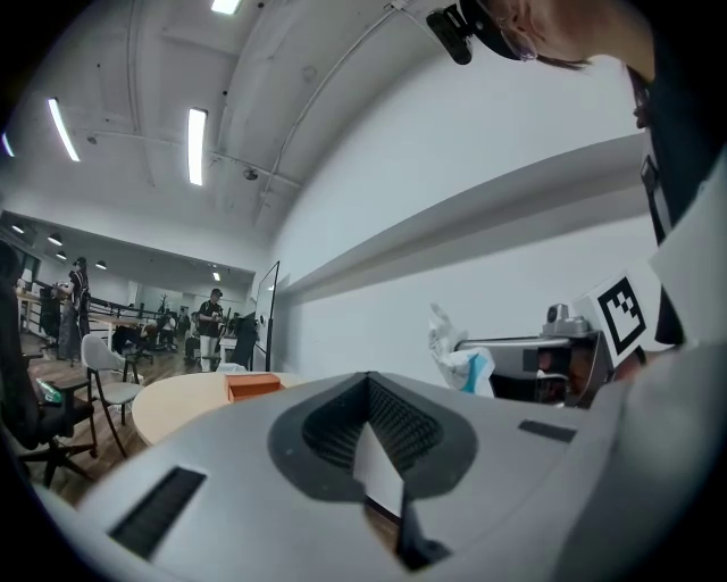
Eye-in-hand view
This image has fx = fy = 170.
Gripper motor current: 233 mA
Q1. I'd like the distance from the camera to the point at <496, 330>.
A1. approx. 464 millimetres

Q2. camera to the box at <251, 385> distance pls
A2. approx. 611 millimetres

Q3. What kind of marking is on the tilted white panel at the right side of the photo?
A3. It has a black-and-white square marker with a blocky pattern, like a fiducial tag.

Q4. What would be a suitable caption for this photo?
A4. A fisheye view past a grey and black gripper into a bright, open workspace with people in the background.

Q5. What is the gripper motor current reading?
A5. The gripper motor current is 233 mA.

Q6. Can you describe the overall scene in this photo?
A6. This is a wide fisheye view of a large indoor workspace with white walls, long ceiling lights and a wood-look floor. A grey gripper with black textured pads fills the foreground, with a round-edged pale table and chairs to the left. Several people stand in the background, and part of a person's face is visible at the top right.

